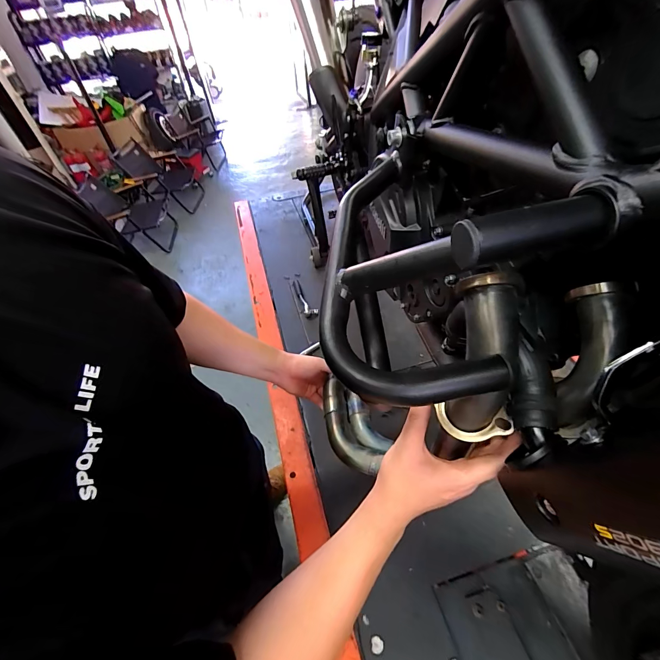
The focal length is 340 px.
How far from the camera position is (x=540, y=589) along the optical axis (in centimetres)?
59.1

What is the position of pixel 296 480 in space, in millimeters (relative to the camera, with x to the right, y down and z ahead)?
(-75, 340, 757)

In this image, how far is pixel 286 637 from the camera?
1.022 feet

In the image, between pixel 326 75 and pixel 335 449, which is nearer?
pixel 335 449

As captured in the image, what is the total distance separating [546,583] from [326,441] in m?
0.48

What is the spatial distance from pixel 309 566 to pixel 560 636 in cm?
50.6

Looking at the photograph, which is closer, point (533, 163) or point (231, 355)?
point (533, 163)

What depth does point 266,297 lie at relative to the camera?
1.21 metres

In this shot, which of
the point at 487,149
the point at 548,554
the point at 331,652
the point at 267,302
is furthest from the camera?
the point at 267,302

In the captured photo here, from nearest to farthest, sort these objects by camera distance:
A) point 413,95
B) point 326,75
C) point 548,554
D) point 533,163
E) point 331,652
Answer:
1. point 533,163
2. point 331,652
3. point 413,95
4. point 548,554
5. point 326,75

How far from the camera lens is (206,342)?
57.7cm

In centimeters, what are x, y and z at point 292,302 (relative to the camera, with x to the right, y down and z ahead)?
(-13.1, -9.5, 116.7)

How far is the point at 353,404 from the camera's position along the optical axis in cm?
62.7

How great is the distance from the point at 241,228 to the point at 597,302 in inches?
58.15

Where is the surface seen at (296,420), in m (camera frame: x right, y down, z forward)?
(-0.088, 0.234, 0.871)

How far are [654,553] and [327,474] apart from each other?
0.67 m

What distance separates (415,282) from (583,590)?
62.2cm

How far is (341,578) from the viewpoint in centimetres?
33.5

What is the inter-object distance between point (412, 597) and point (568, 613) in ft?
0.84

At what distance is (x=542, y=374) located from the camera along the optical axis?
0.28 m

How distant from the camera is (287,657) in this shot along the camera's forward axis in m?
0.30

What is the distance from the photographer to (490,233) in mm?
170

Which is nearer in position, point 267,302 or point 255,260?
point 267,302
